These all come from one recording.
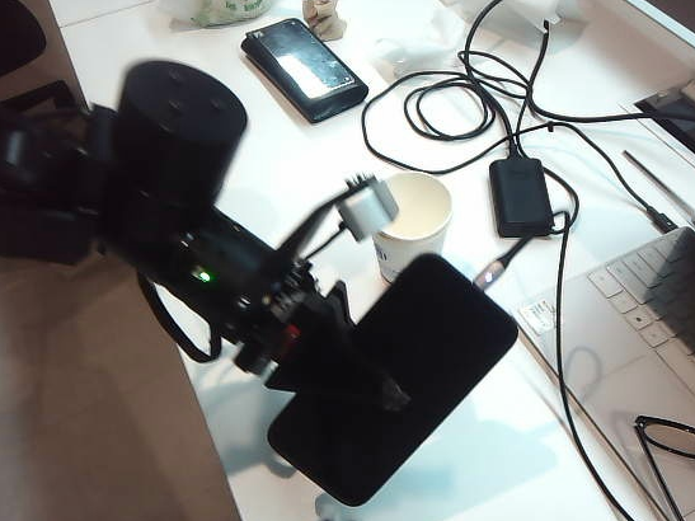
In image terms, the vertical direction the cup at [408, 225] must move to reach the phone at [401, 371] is down.
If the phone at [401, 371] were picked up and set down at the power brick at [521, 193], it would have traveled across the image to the right.
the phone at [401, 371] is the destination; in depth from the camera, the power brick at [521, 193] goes closer
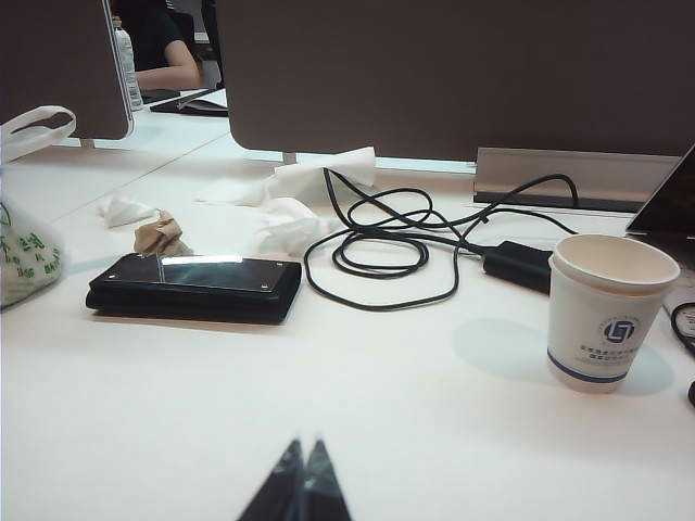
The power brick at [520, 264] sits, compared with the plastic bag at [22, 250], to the right in the photo.
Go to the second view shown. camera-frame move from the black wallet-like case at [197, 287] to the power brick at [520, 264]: 30 cm right, 2 cm up and 5 cm forward
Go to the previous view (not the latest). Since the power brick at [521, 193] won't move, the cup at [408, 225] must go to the right in the image to meet it.
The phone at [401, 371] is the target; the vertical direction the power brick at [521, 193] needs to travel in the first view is down.
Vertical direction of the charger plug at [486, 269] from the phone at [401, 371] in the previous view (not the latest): up
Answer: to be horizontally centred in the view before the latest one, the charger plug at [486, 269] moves left.
